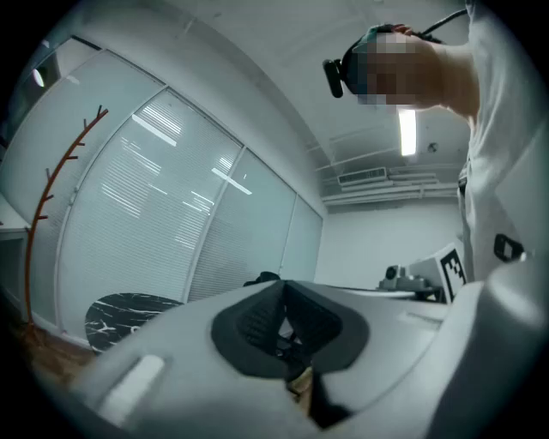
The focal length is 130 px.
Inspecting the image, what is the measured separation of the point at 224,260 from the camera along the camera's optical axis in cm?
139.7

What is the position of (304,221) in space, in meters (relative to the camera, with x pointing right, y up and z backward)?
(0.570, -0.060, -2.709)

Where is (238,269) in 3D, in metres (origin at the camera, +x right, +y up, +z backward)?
(-0.491, -0.639, -1.523)

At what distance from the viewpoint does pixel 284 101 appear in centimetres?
208.8

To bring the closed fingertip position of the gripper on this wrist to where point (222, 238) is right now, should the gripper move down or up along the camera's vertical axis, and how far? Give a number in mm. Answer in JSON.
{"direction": "down", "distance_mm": 175}

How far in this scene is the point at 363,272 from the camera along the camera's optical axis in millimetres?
2456

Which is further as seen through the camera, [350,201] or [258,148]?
[350,201]

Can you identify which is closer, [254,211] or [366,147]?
[254,211]

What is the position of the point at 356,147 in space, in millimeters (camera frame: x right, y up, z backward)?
(1775, 1597, -2428)

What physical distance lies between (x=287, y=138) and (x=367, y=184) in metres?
2.005

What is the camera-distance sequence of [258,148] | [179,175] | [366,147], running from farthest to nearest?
[366,147], [258,148], [179,175]

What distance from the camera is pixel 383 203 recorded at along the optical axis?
274.6cm

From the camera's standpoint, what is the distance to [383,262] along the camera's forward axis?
7.499 feet

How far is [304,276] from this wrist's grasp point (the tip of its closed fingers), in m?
2.866

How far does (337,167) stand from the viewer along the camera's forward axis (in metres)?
3.049

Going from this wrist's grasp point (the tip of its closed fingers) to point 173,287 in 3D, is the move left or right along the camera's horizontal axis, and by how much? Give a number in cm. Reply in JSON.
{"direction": "left", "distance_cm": 98.1}

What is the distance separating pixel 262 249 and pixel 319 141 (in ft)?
8.435

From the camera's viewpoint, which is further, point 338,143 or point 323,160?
point 323,160

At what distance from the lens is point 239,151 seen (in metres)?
1.591

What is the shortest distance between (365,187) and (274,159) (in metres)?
2.093

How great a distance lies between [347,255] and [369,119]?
2.958 metres

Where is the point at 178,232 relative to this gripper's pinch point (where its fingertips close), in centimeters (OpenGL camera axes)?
(-93.5, -7.9, -93.6)

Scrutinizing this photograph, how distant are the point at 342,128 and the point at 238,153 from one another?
2.162 meters

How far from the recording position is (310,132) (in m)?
2.568

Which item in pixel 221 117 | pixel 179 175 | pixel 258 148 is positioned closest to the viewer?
pixel 179 175

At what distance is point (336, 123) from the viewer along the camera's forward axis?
82.93 inches

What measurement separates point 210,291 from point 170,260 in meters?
0.561
